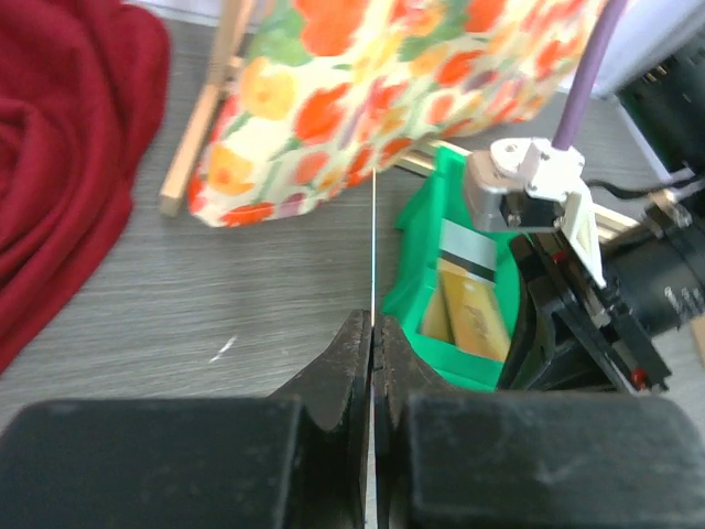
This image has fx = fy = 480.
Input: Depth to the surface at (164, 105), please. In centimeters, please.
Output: Approximately 39.8 centimeters.
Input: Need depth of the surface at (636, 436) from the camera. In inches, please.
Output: Approximately 1.2 inches.
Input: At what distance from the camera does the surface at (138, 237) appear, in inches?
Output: Approximately 13.4 inches.
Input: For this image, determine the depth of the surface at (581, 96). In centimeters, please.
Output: Approximately 18.4 centimeters.
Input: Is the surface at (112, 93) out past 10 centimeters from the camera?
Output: Yes.
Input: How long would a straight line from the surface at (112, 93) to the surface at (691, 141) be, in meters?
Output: Approximately 0.358 meters.
